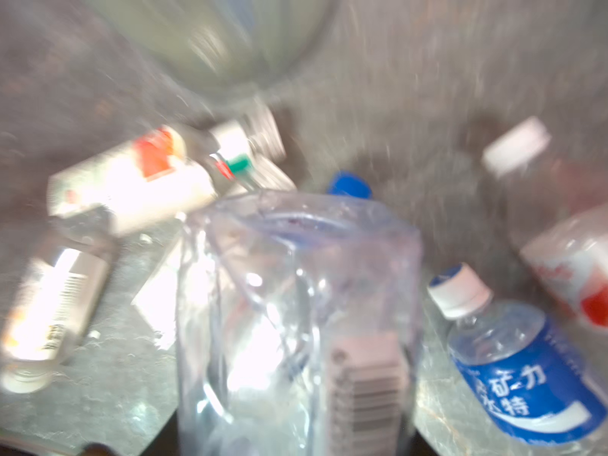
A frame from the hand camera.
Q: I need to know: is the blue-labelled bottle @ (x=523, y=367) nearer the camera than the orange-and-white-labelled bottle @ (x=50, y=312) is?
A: yes
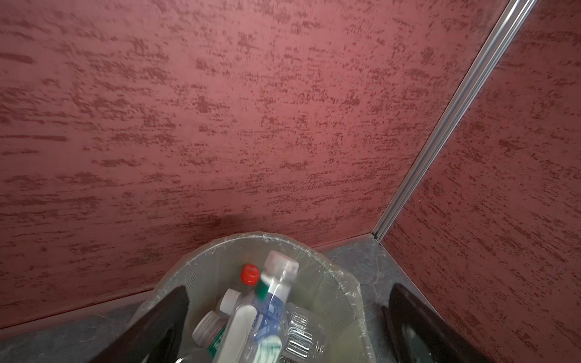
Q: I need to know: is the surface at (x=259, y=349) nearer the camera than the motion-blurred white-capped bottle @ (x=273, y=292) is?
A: yes
